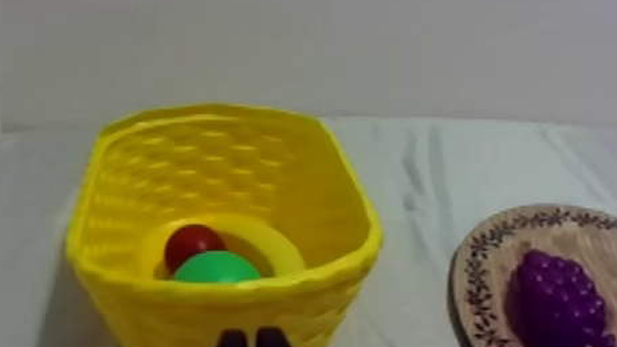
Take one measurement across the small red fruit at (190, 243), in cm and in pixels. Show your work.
Physical size ≈ 4.3 cm
Edge pixels: (165, 255), (215, 233)
Apparent size = √((215 − 165)² + (255 − 233)²) = 55 px
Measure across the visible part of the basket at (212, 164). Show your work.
Physical size ≈ 18.7 cm
Edge pixels: (73, 266), (373, 210)
Apparent size = √((373 − 73)² + (266 − 210)²) = 305 px
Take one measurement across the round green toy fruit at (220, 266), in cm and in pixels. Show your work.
Physical size ≈ 4.9 cm
Edge pixels: (181, 266), (252, 266)
Apparent size = 252 − 181 = 71 px
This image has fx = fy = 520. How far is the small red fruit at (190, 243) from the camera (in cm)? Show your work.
Distance from the camera = focal length × physical size / apparent size = 520 × 4.3 / 55 = 40.7 cm
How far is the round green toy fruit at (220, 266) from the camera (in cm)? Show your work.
Distance from the camera = focal length × physical size / apparent size = 520 × 4.9 / 71 = 35.9 cm
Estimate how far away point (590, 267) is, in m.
0.403
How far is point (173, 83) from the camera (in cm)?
68.6
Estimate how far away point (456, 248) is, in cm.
44.6
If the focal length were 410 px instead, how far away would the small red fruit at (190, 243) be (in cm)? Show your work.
Distance from the camera = focal length × physical size / apparent size = 410 × 4.3 / 55 = 32.1 cm
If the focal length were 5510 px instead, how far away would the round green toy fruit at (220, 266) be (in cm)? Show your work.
Distance from the camera = focal length × physical size / apparent size = 5510 × 4.9 / 71 = 380.3 cm
